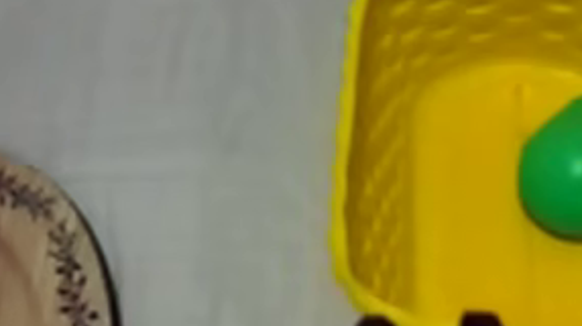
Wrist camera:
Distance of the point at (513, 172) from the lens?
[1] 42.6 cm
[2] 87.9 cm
[1] 42.6 cm
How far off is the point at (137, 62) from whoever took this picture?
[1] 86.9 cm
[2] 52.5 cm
[2] 52.5 cm
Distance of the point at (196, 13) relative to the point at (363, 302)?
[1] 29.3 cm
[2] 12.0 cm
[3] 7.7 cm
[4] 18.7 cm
[1] 29.3 cm
